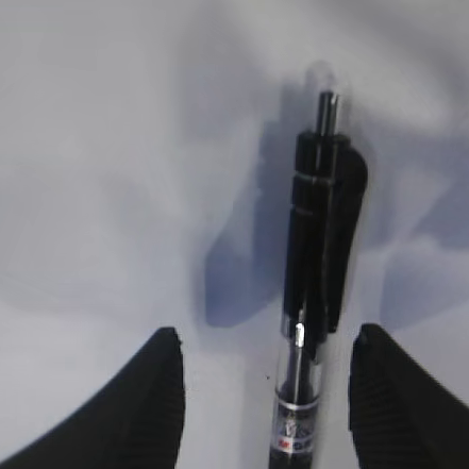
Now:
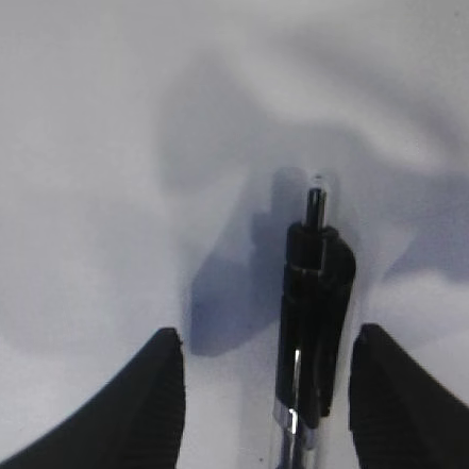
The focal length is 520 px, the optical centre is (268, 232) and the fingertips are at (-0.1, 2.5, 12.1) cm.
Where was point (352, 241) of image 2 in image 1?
[364, 151]
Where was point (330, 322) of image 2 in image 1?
[339, 234]
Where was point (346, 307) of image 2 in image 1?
[356, 219]
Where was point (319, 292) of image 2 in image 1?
[329, 202]
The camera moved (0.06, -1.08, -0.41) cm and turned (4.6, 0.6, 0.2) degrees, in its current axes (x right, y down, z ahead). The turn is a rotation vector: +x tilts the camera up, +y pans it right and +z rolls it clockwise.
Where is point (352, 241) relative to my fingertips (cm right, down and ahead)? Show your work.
Same point in image 1: (364, 151)
Lens distortion: small
Without the rotation = (364, 151) rotated by (-4.6, -0.6, -0.2) degrees = (357, 193)
Shift in y = 193 - 241 = -48 px
Pixels from centre = 193 - 232 = -39 px
Depth = (focal length * move down - pixels from centre * move ahead) / shift = (520 * (-1.08) - (-39) * (-0.41)) / (-48) = (-561.6 - 15.99) / (-48) = -577.59 / (-48) = 12.0 cm
Right of the camera = (x - centre x) * depth / focal length = (352 - 268) * 12.0 / 520 = 1.9 cm
Down from the camera = (y - centre y) * depth / focal length = (241 - 232) * 12.0 / 520 = 0.2 cm
From the fingertips = (right, down, depth) - fingertips = (1.9, 0.2, 12.0) - (-0.1, 2.5, 12.1) = (2.0, -2.3, -0.1) cm
Between the fingers? no
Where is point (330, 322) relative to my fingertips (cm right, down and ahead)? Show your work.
Same point in image 1: (339, 234)
Lens distortion: small
Without the rotation = (339, 234) rotated by (-4.6, -0.6, -0.2) degrees = (334, 276)
Shift in y = 276 - 322 = -46 px
Pixels from centre = 276 - 232 = 44 px
Depth = (focal length * move down - pixels from centre * move ahead) / shift = (520 * (-1.08) - 44 * (-0.41)) / (-46) = (-561.6 - (-18.04)) / (-46) = -543.56 / (-46) = 11.8 cm
Right of the camera = (x - centre x) * depth / focal length = (330 - 268) * 11.8 / 520 = 1.4 cm
Down from the camera = (y - centre y) * depth / focal length = (322 - 232) * 11.8 / 520 = 2.0 cm
From the fingertips = (right, down, depth) - fingertips = (1.4, 2.0, 11.8) - (-0.1, 2.5, 12.1) = (1.5, -0.5, -0.3) cm
Between the fingers? yes
